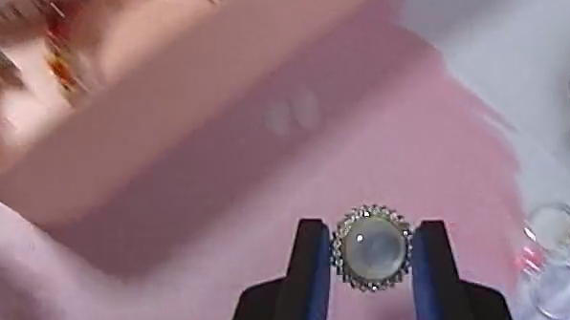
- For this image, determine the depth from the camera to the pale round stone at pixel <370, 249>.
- 13 cm
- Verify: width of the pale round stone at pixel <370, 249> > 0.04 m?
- no
